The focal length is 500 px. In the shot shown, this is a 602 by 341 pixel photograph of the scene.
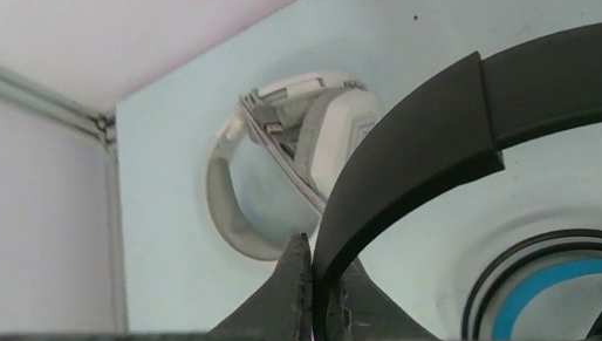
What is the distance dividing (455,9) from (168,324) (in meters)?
0.464

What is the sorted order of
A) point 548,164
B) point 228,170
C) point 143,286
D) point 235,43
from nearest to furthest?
point 548,164, point 228,170, point 143,286, point 235,43

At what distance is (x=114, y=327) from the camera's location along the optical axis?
65.0 cm

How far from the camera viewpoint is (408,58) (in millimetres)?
524

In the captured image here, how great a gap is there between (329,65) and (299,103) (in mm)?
129

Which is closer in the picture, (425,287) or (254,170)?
(425,287)

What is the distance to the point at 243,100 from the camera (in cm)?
49.5

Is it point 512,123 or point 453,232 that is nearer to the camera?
point 512,123

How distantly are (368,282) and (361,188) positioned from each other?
23mm

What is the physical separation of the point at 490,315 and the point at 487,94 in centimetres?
34.9

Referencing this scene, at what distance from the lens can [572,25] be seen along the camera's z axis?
448 millimetres

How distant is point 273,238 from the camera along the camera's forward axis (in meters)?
0.534

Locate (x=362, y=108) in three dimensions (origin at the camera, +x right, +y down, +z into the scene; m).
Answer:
(0.055, -0.054, 0.441)

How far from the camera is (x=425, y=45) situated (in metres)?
0.518

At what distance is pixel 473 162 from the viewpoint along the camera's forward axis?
75 mm

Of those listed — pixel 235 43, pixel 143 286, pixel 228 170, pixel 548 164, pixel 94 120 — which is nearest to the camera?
pixel 548 164

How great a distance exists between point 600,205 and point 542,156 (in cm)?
6.2

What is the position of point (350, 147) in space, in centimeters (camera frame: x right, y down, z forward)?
(4.3, -2.0, 43.0)

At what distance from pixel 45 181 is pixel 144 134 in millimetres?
141

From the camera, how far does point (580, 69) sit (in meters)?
0.075

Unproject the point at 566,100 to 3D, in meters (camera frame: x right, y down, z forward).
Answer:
(0.039, -0.010, 0.072)

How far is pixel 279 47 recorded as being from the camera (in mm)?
618

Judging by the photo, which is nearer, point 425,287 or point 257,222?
point 425,287
